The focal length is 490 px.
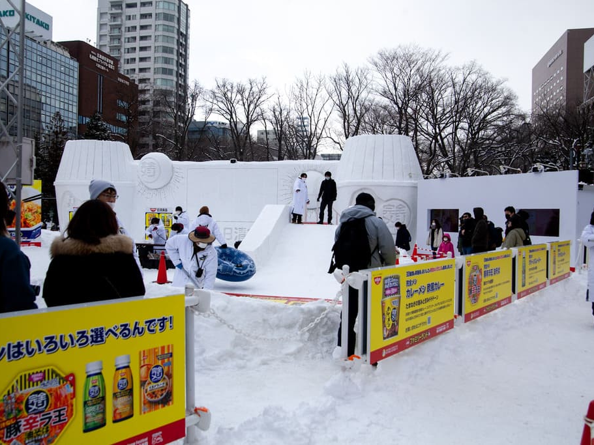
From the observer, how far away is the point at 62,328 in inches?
88.0

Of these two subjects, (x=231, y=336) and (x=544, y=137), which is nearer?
(x=231, y=336)

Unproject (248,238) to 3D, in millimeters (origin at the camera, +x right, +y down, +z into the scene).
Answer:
(-1353, 440, 13634)

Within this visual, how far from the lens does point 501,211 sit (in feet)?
47.5

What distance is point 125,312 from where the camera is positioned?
251 cm

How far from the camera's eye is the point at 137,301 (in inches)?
101

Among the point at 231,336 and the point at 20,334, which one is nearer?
the point at 20,334

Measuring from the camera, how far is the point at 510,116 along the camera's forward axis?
27.7m

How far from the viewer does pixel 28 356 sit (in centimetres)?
211

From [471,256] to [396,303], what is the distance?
2207mm

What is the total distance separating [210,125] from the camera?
4639 cm

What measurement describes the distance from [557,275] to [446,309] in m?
5.92

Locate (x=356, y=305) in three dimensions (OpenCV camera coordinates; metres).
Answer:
(0.56, 0.78, 4.56)

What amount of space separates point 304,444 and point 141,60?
3257 inches

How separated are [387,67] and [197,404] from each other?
2836 cm

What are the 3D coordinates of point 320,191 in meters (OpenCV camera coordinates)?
(0.77, -1.00, 15.92)

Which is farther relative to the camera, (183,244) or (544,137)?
(544,137)

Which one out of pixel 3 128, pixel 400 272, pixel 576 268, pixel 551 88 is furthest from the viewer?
pixel 551 88

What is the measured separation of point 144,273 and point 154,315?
9624 mm

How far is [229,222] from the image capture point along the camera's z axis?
18.9m

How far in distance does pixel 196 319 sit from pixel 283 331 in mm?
997

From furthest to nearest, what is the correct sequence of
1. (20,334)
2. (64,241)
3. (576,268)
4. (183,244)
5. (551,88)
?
(551,88) > (576,268) > (183,244) > (64,241) > (20,334)

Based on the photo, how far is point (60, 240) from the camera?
2736 mm
